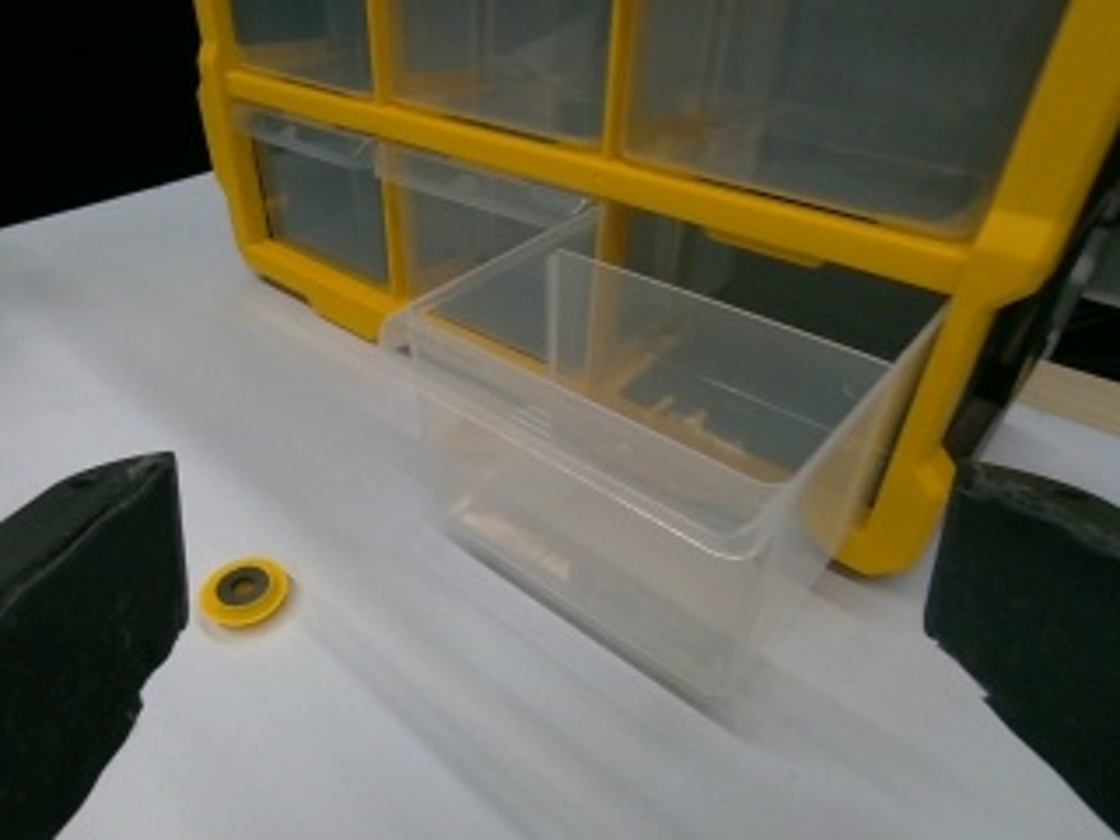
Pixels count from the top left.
Input: Ignore everything else; how wide is the small yellow disc at (246, 589)?
Output: 1.1 inches
Input: What's the camera depth reading for the small yellow disc at (246, 589)?
Output: 10.4 inches
